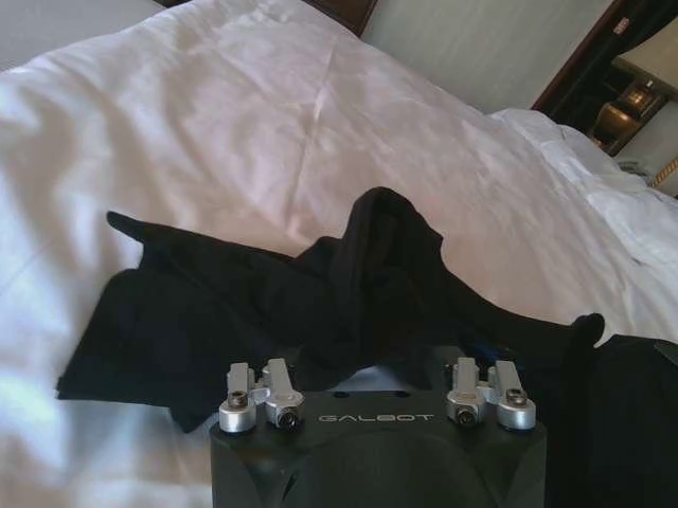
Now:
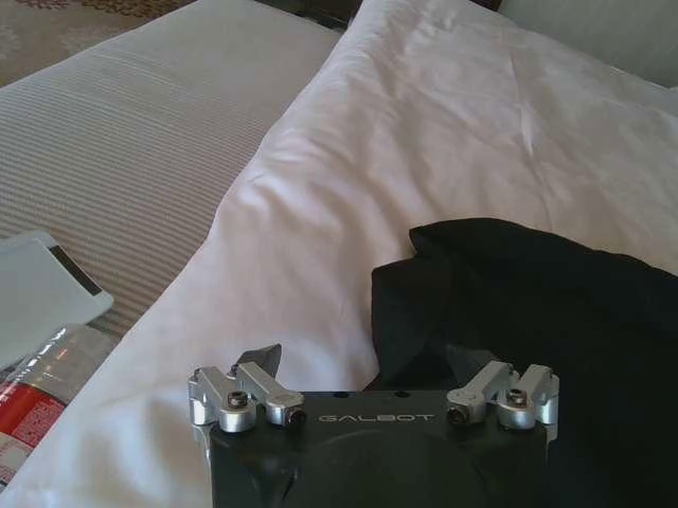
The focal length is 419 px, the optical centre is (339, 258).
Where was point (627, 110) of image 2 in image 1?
[432, 112]
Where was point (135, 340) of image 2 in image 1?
out of view
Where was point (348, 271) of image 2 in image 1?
[19, 156]
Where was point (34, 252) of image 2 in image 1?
out of view
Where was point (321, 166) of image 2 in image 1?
[52, 81]
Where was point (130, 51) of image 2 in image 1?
out of view
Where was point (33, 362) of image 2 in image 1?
out of view
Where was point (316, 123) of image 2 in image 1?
[70, 50]
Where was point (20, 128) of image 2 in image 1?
out of view
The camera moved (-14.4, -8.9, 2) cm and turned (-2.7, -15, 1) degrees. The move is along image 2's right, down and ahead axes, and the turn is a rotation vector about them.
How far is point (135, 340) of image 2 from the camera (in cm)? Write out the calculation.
In image 1: out of view, so can't triangulate
Depth by eye ≈ 25.8 cm
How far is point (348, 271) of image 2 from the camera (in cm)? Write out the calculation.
In image 1: (19, 156)
Lens distortion: small
Without the rotation = (19, 156) rotated by (2.7, 15, -1) degrees = (163, 155)
Shift in x = 163 − 348 = -185 px
Pixels from centre = 163 − 339 = -176 px
Depth = (focal length × move right − pixels from centre × move ahead) ÷ shift = (419 × (-14.4) − (-176) × 2) ÷ (-185) = (-6033.6 − (-352)) ÷ (-185) = -5681.6 ÷ (-185) = 30.7 cm
